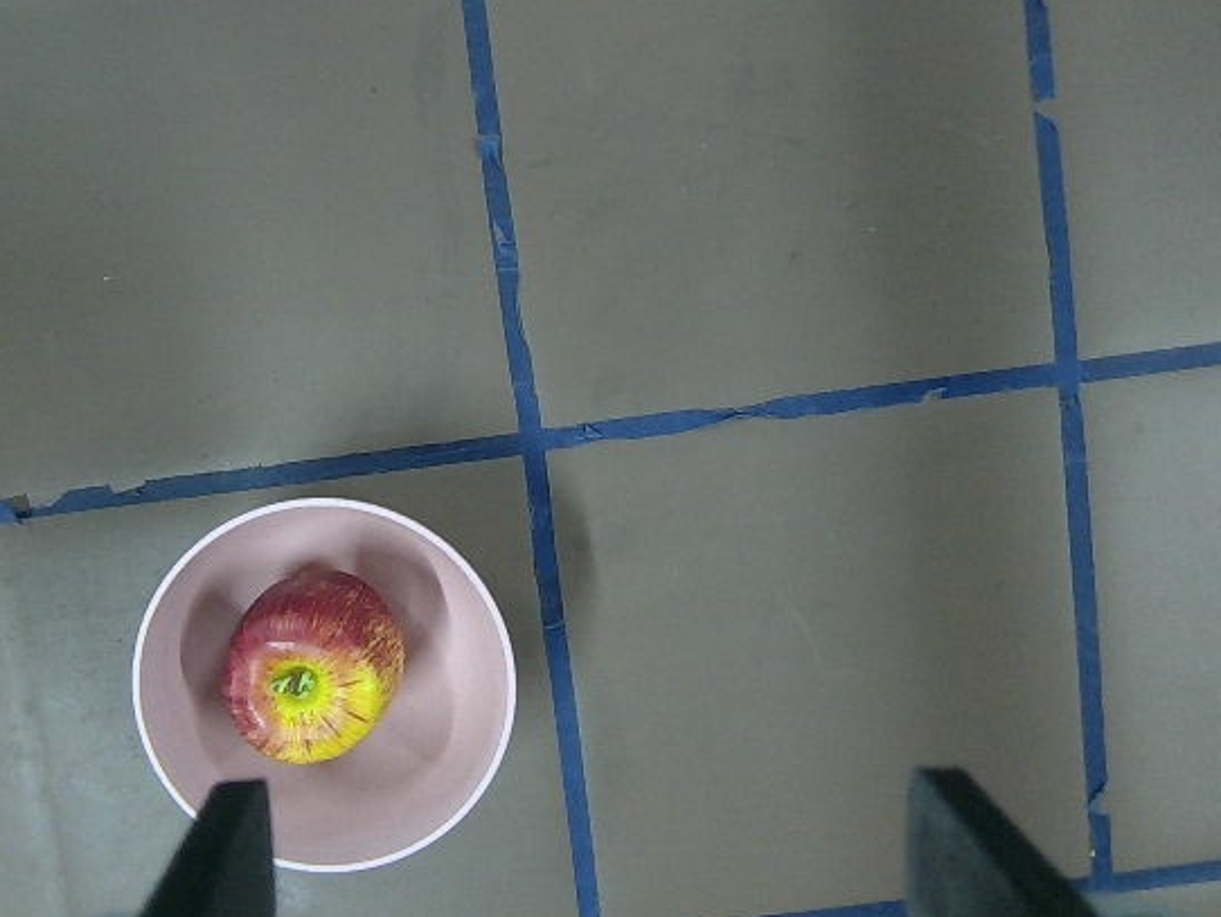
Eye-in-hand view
The Euclidean distance from the apple at (316, 647) to the bowl at (352, 814) measures 88 mm.
Measured from the camera, the bowl at (352, 814) is 442 mm away.
The width of the apple is 69 mm.
